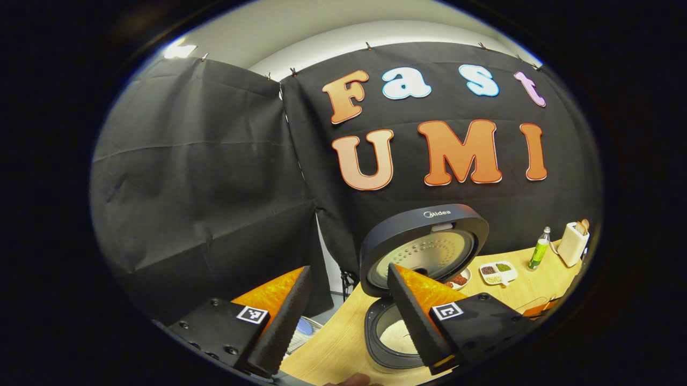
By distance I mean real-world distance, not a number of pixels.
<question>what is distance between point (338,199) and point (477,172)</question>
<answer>~784 mm</answer>
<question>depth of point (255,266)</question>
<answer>~600 mm</answer>
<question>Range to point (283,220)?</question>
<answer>~814 mm</answer>
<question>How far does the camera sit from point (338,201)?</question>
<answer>~1051 mm</answer>
